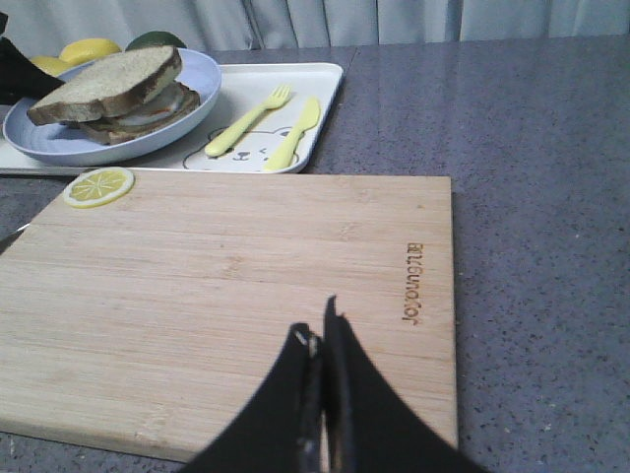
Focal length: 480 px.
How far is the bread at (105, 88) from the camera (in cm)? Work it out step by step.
True span ≈ 15.5 cm
Edges: (32, 121), (179, 56)
Span in the image = √((179 − 32)² + (121 − 56)²) = 161 px
Depth = focal length × true span ÷ span in the image = 480 × 15.5 ÷ 161 = 46.2 cm
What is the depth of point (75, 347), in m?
0.284
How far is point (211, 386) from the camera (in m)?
0.253
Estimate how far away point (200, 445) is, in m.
0.229
